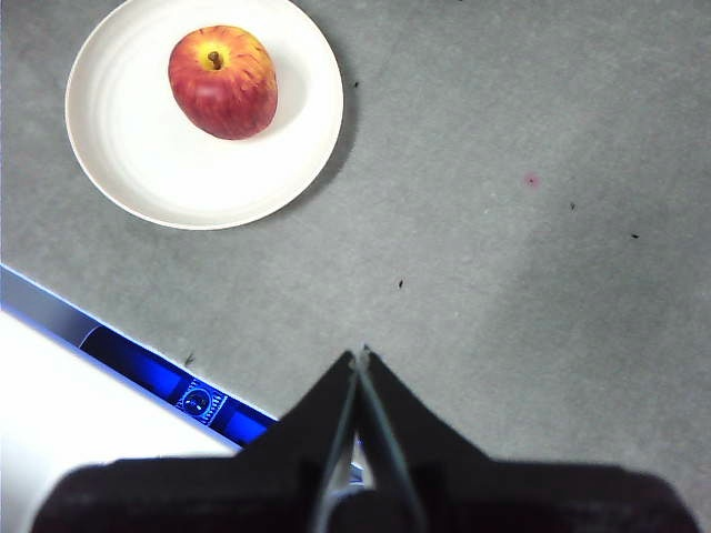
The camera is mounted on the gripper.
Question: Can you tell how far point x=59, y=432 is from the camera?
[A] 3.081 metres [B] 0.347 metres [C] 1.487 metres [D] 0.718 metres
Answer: [B] 0.347 metres

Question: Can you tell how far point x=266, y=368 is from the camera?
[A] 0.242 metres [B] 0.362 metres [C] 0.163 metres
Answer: [B] 0.362 metres

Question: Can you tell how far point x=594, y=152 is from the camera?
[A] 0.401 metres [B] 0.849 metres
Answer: [A] 0.401 metres

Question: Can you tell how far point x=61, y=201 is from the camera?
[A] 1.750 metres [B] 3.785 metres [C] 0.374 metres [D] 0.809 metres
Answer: [C] 0.374 metres

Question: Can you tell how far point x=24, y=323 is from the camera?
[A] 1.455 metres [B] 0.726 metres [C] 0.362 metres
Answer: [C] 0.362 metres

